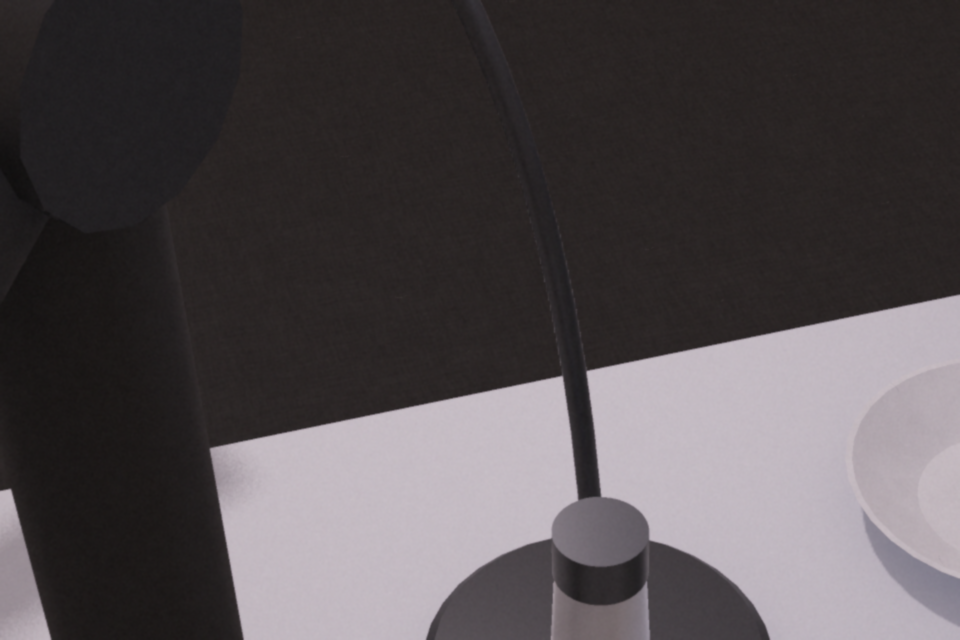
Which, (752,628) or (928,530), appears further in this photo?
(928,530)

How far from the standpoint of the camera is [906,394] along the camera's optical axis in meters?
1.00

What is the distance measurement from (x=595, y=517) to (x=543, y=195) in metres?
0.16

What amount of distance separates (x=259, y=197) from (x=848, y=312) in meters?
0.66

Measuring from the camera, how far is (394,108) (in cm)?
244.7

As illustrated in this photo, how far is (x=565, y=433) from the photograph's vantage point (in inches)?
39.95

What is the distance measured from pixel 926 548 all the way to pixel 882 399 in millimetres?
91

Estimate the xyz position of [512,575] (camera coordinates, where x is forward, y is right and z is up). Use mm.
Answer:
(917, 14, -112)

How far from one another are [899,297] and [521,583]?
51.23 inches

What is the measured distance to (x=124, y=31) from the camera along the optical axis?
0.41m

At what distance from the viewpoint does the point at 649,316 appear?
213.1 centimetres

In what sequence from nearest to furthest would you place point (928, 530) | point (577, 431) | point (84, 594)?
point (84, 594) → point (577, 431) → point (928, 530)

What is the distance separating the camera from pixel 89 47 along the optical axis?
0.41 meters

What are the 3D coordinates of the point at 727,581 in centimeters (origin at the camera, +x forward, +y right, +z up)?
(91.0, 10.8, -11.4)

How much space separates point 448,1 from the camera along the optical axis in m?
2.63

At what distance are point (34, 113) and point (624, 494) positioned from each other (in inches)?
24.04

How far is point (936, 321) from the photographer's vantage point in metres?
1.07

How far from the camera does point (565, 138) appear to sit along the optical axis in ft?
7.83

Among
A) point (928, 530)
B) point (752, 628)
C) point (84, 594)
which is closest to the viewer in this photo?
point (84, 594)

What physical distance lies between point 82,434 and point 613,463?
541 mm

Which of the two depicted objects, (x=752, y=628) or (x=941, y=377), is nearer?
(x=752, y=628)

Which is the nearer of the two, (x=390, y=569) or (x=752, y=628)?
(x=752, y=628)

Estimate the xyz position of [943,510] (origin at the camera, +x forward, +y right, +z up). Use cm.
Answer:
(95.9, 21.3, -8.7)
